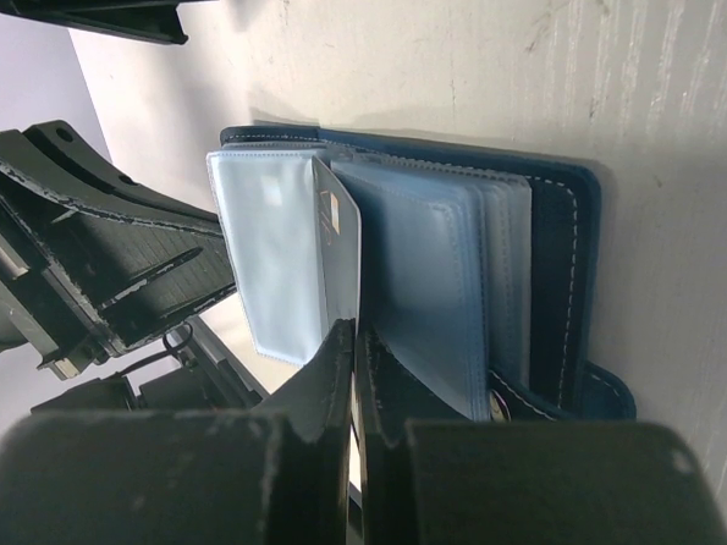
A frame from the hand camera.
> distance camera the spot at column 313, row 50
Answer in a sentence.
The depth of the spot at column 313, row 50 is 149 millimetres.
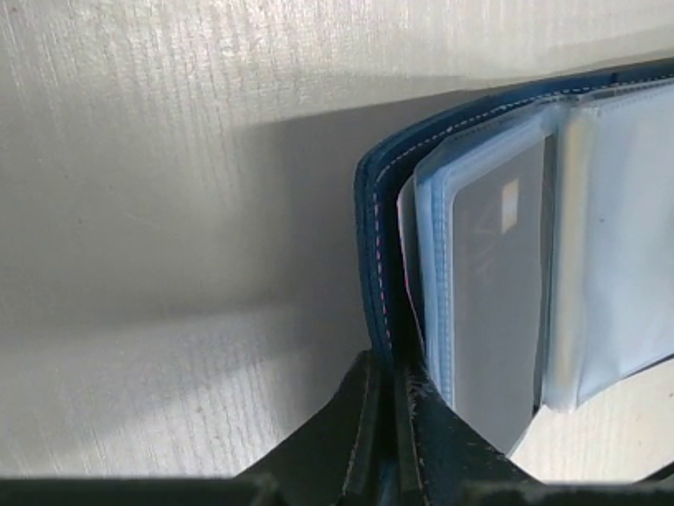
> distance camera the spot at column 417, row 222
Answer in a sentence.
The depth of the spot at column 417, row 222 is 117 millimetres.
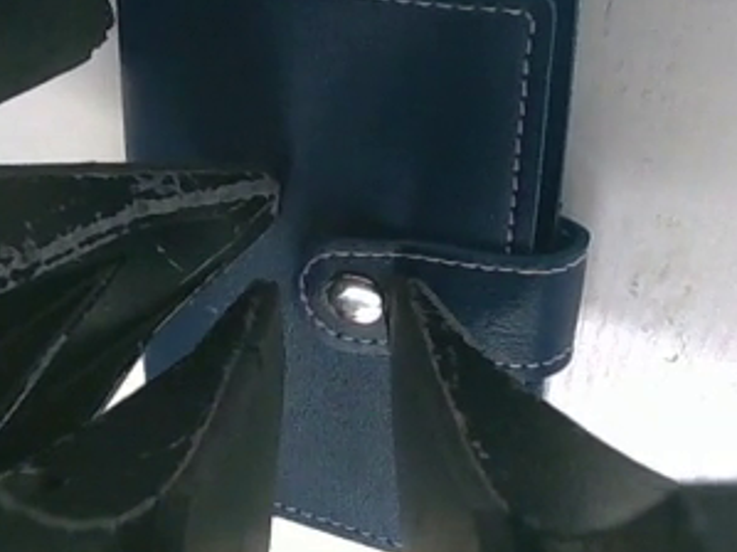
> distance camera the spot at column 600, row 193
Answer in a sentence.
The depth of the spot at column 600, row 193 is 152 millimetres.
